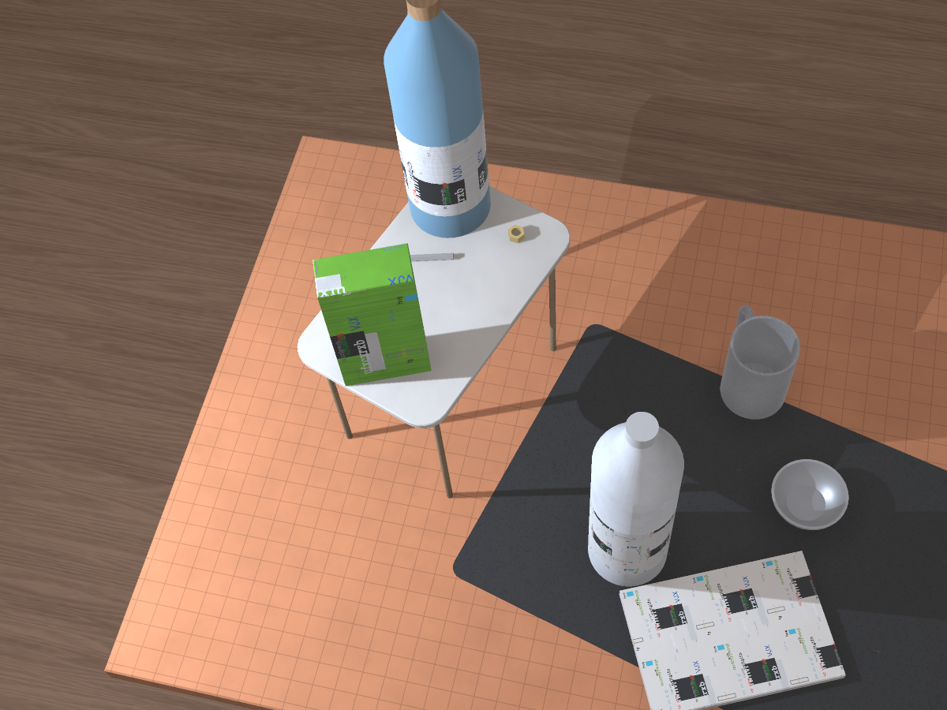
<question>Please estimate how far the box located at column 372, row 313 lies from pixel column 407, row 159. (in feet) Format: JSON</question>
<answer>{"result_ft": 0.6}</answer>
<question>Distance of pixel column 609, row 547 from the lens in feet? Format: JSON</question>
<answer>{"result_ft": 4.4}</answer>
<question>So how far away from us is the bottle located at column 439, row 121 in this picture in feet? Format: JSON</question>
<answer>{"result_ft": 4.0}</answer>
